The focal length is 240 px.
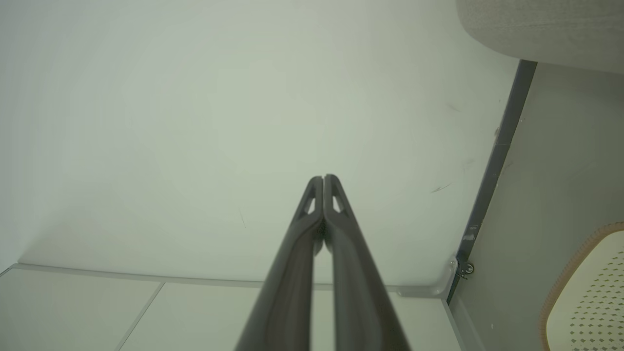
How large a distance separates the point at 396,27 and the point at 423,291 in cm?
90.1

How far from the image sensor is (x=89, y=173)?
31.07 inches

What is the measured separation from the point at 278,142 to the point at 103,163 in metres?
0.59

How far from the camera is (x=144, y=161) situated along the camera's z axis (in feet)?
2.50

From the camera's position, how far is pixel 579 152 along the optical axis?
1.568 feet

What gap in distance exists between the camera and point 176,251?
0.92 meters

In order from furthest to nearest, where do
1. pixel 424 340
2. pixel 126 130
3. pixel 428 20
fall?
pixel 424 340 → pixel 126 130 → pixel 428 20

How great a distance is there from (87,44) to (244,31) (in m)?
0.44

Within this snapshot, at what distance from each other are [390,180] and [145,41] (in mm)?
805

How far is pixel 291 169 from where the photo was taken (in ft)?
2.60

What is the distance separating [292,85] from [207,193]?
463mm

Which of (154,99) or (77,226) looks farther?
(77,226)

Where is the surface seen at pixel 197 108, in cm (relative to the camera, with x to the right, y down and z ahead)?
(-33.6, -25.0, 69.3)

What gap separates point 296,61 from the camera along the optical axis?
652 mm

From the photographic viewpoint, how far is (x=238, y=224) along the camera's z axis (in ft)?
2.93

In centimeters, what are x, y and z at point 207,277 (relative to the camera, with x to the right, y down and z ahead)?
(-43.4, 34.3, 98.3)

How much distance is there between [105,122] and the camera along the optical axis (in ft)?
2.43

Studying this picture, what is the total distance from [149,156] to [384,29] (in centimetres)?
77.6

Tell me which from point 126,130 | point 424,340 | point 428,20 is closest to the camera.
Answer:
point 428,20

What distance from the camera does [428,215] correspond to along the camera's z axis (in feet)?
2.77

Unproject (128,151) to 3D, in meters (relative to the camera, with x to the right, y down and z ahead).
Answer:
(-0.591, -0.136, 0.755)

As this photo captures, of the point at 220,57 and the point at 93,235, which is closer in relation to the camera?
the point at 220,57
